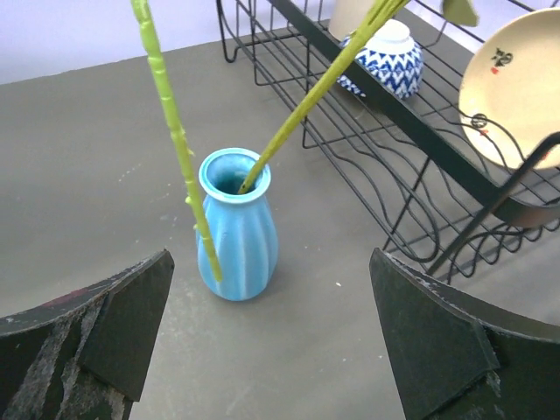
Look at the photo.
Does the camera see the cream plate at (x=516, y=88) from a shorter distance than the teal-blue vase at (x=234, y=228)? (yes/no) No
I'd like the distance from the camera to the point at (x=435, y=79). Give it in cm. Around 45.0 cm
Depth-wise, how much farther is the point at (x=47, y=102) than the point at (x=74, y=406), in cm? Around 32.1 cm
How far is the teal-blue vase at (x=234, y=228) located from the blue-and-white bowl at (x=386, y=51), in cm? Around 30.4 cm
What is the distance between the camera and the point at (x=318, y=104), in cm? Around 40.3 cm
How far into the scene is the point at (x=454, y=325), counting from the camera, in cm? Around 8.1 cm
Is the point at (x=372, y=20) farther from the camera than the blue-and-white bowl at (x=386, y=51), or is it the other way around? The blue-and-white bowl at (x=386, y=51)
How far does the point at (x=80, y=84) lie from the point of view of this shot, in cm? Around 42.2 cm
